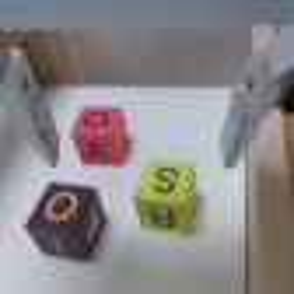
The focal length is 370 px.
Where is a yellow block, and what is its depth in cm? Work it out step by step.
Location: (162, 194)
Endpoints: (161, 226), (171, 163)
Apparent span = √((171 − 161)² + (226 − 163)²) = 64 px
True span ≈ 4.1 cm
Distance from the camera = focal length × true span ÷ apparent span = 370 × 4.1 ÷ 64 = 23.7 cm
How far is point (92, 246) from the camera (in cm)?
24.3
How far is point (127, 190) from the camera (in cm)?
28.0
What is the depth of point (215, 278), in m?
0.223
